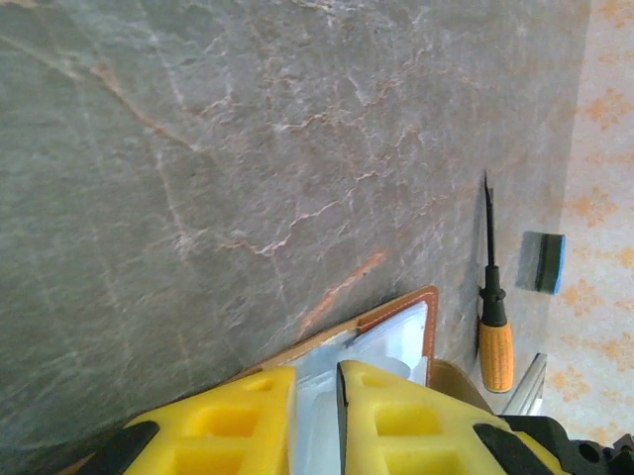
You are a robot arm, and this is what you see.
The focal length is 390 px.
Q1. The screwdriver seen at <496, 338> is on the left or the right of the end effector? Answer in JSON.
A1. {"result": "right"}

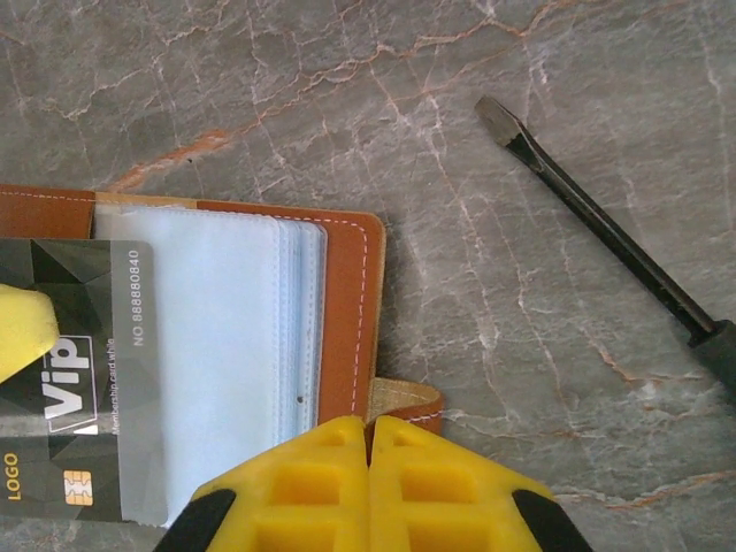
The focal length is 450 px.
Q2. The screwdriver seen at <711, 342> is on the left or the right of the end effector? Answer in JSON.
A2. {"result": "right"}

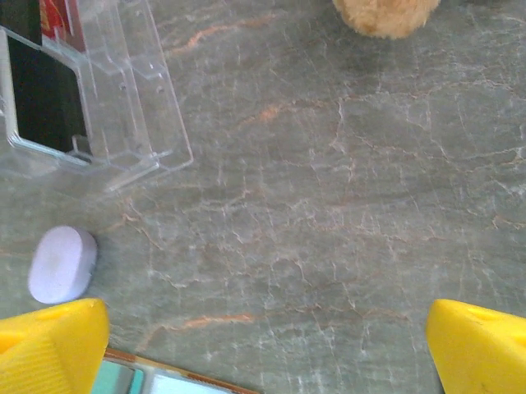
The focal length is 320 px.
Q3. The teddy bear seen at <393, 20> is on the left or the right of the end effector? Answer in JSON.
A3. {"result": "right"}

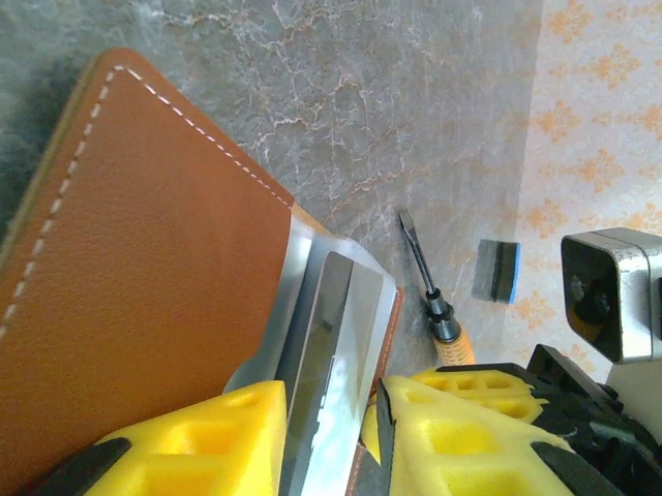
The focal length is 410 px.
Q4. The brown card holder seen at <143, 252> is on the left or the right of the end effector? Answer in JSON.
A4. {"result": "left"}

